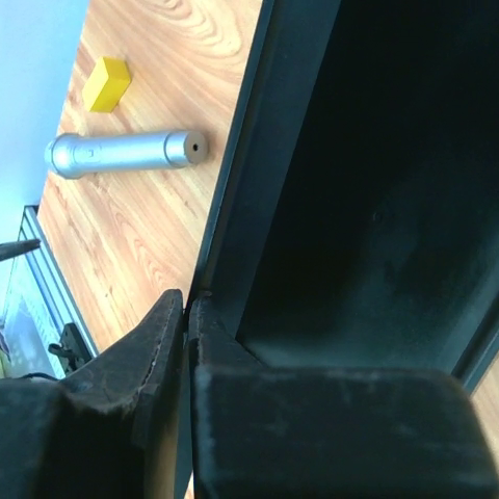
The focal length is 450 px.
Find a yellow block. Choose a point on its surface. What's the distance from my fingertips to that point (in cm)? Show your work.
Where the fingertips would meet: at (187, 301), depth ≈ 14.9 cm
Yellow block: at (107, 82), depth ≈ 41.3 cm
Forward = object depth − fingertip depth = 41.3 − 14.9 = 26.4 cm
Right of the fingertips ≈ -8.5 cm
Down from the fingertips ≈ -17.1 cm
Total distance = √(forward² + right² + down²) = √(26.4² + (-8.5)² + (-17.1)²) = 32.6 cm
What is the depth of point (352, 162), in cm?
14.1
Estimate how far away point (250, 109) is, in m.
0.118
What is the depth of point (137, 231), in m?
0.438
